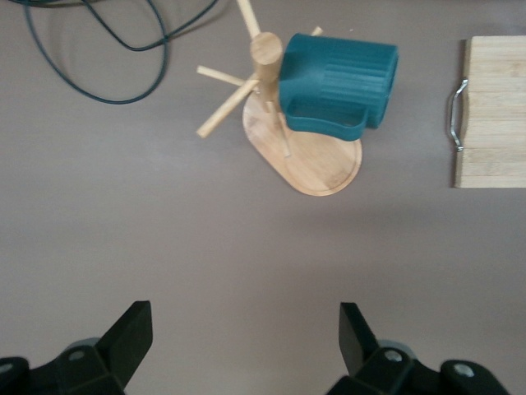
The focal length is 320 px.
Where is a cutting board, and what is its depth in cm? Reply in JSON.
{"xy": [491, 160], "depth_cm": 52.0}
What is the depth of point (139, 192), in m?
0.554
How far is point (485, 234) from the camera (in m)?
0.555
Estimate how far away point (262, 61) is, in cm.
25.0
